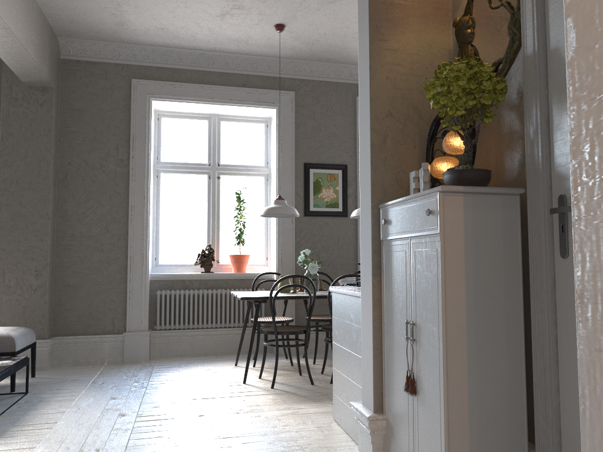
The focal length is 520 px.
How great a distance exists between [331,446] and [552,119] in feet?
6.66

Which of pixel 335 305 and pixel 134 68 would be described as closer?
pixel 335 305

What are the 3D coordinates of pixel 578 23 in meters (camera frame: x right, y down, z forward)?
(0.34, -0.27, 0.71)

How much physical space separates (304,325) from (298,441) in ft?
9.51

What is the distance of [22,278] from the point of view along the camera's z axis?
500cm

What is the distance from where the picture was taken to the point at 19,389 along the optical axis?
13.8 feet

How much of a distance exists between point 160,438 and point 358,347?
4.17 feet

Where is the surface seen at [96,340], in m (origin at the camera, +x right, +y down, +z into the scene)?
(-2.29, 1.16, 5.27)

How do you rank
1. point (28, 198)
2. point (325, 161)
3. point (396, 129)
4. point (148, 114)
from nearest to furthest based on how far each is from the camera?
point (396, 129) < point (28, 198) < point (148, 114) < point (325, 161)

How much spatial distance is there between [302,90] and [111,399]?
3823mm

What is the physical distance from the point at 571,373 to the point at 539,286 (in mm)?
319

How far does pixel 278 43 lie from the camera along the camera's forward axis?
5458 mm

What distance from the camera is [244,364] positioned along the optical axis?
5238 mm

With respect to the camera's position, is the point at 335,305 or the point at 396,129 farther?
the point at 335,305

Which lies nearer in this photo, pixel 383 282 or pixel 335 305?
pixel 383 282

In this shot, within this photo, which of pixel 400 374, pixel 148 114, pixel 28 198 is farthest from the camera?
pixel 148 114

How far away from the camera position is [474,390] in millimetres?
1920

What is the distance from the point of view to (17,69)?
4.71 meters

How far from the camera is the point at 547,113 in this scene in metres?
1.96

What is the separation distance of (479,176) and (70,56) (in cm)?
495

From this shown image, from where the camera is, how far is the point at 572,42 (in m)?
0.72

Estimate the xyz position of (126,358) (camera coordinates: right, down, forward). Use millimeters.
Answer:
(-2012, 1352, 5309)

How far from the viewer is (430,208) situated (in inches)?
79.4
